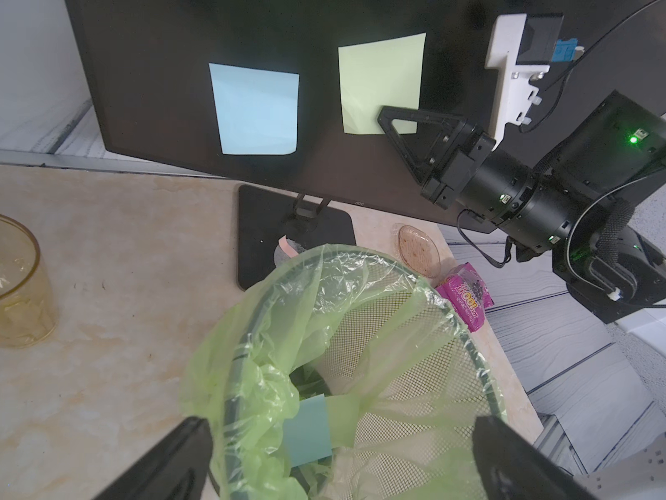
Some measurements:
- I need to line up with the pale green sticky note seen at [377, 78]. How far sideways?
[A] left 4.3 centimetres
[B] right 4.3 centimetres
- B
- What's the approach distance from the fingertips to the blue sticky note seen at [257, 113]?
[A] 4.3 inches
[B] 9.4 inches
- B
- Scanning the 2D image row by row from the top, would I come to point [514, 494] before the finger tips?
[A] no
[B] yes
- A
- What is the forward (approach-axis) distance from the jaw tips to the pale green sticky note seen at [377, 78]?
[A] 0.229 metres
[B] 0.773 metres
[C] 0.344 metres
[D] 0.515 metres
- A
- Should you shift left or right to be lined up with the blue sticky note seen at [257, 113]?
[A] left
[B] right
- A
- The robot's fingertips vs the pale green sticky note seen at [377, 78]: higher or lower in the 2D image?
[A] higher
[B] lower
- B
